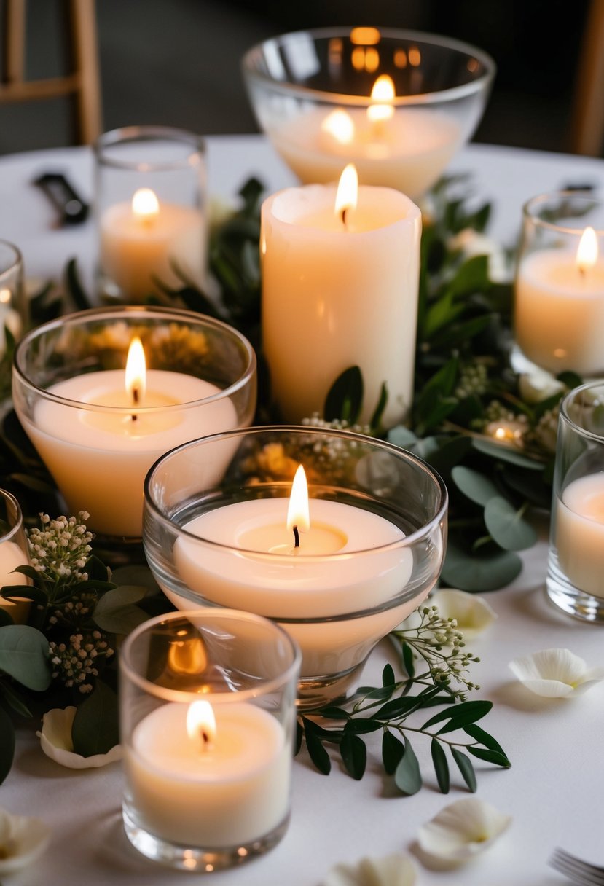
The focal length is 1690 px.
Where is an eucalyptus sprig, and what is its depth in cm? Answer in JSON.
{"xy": [406, 710], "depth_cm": 65.4}
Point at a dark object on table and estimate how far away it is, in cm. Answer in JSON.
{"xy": [63, 197], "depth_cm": 111.6}
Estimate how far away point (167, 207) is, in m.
1.01
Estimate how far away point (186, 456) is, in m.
0.68
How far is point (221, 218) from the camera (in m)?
1.07
